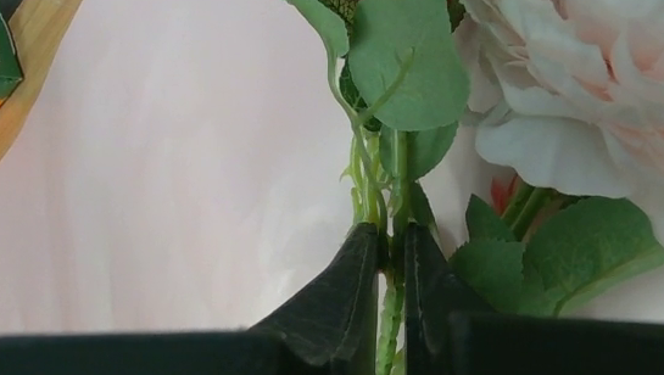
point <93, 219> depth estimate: 12.5 inches
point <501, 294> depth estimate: 4.6 inches
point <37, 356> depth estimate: 1.4 inches
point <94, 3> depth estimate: 11.8 inches
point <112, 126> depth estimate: 11.7 inches
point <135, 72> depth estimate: 11.1 inches
